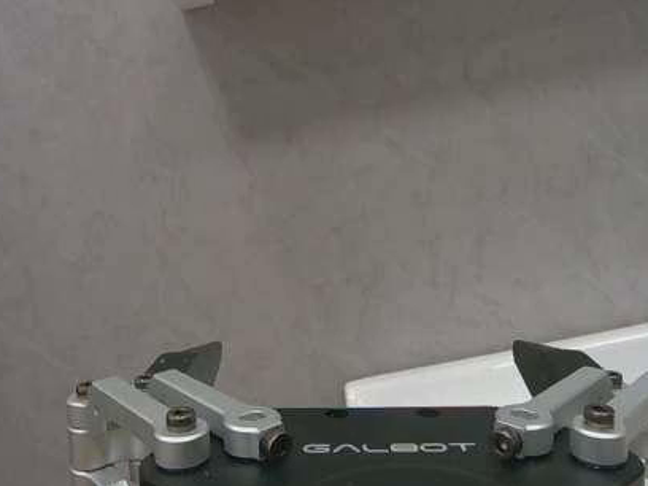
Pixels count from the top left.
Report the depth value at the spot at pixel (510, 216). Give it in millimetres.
Looks like 571 mm.
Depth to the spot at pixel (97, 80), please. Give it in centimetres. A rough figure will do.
55 cm, roughly.
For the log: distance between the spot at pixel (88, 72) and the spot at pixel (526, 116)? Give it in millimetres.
Somewhere around 390 mm.
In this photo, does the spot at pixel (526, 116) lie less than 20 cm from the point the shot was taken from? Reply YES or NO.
NO
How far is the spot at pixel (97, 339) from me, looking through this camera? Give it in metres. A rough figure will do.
Maybe 0.59 m.
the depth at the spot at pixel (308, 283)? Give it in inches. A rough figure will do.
Approximately 23 in.
